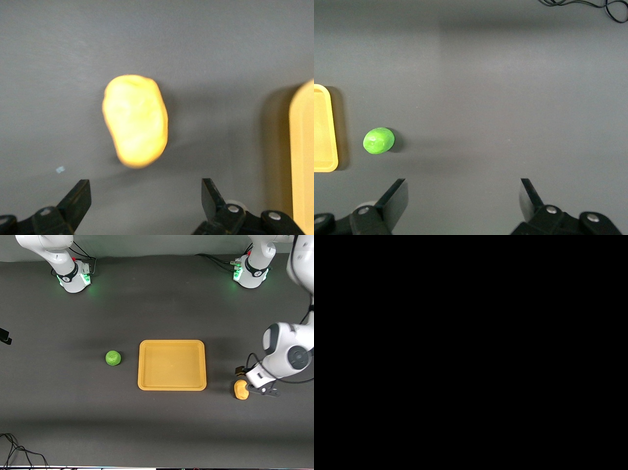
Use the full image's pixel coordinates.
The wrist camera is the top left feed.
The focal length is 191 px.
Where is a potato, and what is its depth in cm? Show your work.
Position in the image: (136, 121)
Opposite edges: (122, 75), (151, 162)
Apparent span = sqrt((151 - 122)**2 + (162 - 75)**2) = 92 px
Physical span ~ 9.2 cm
Distance from the camera = focal length * physical span / apparent span = 191 * 9.2 / 92 = 19.1 cm
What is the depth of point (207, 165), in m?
0.236
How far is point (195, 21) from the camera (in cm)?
20.5
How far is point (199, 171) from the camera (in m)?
0.237
